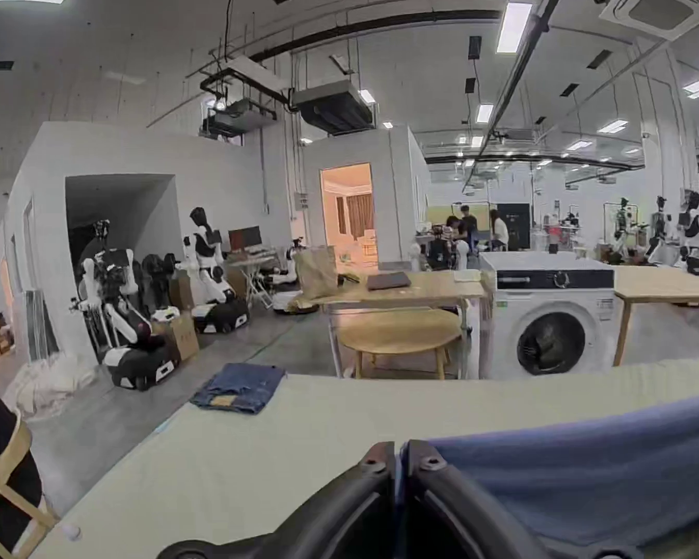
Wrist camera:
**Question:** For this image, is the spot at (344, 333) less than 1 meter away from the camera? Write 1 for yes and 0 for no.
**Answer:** 0

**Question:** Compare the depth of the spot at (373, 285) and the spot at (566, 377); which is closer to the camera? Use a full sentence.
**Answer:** Looking at the spot at (373, 285) and the spot at (566, 377), the camera sits closer to the spot at (566, 377).

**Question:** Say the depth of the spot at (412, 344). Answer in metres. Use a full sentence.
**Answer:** The photo places the spot at (412, 344) at a depth of 1.47 meters.

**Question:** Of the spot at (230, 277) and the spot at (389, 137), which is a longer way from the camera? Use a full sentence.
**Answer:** Of the spot at (230, 277) and the spot at (389, 137), the one farther from the camera is the spot at (389, 137).

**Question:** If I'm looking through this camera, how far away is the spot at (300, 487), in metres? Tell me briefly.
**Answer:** The spot at (300, 487) sits 0.49 meters from the camera.

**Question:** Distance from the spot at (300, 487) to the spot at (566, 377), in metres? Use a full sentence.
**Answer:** The real-world distance between the spot at (566, 377) and the spot at (300, 487) is approximately 0.82 meters.

